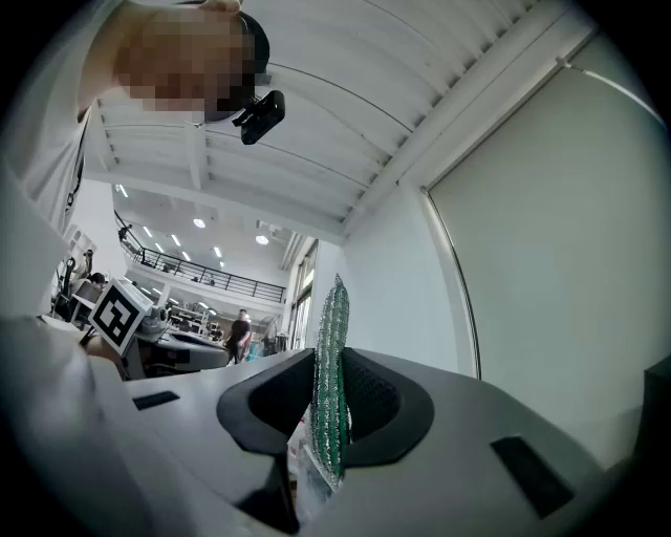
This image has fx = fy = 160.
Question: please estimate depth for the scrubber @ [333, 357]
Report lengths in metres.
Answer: 0.099

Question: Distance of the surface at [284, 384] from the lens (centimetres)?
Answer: 7.0

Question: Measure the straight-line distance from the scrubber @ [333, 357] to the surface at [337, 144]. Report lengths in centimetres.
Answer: 165.9

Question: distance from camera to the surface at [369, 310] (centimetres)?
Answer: 130.2

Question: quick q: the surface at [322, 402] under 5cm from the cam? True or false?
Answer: false

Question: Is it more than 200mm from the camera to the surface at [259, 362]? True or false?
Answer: false

